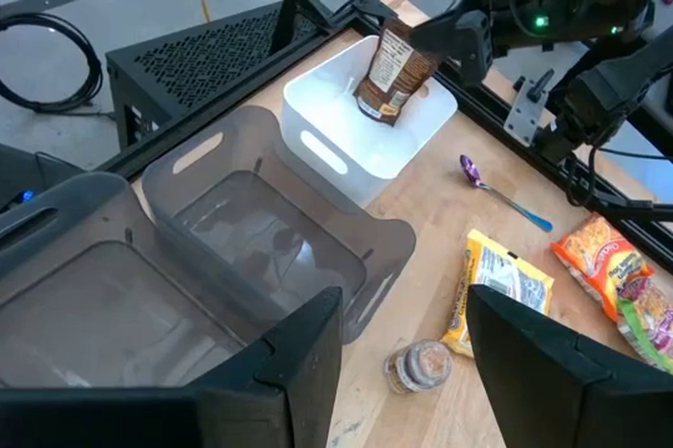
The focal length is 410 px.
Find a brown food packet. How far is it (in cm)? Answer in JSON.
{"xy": [401, 67], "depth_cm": 46.8}
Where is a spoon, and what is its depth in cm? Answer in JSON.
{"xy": [467, 166], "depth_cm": 53.7}
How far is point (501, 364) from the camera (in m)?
0.085
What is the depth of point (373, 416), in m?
0.348
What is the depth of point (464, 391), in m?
0.395
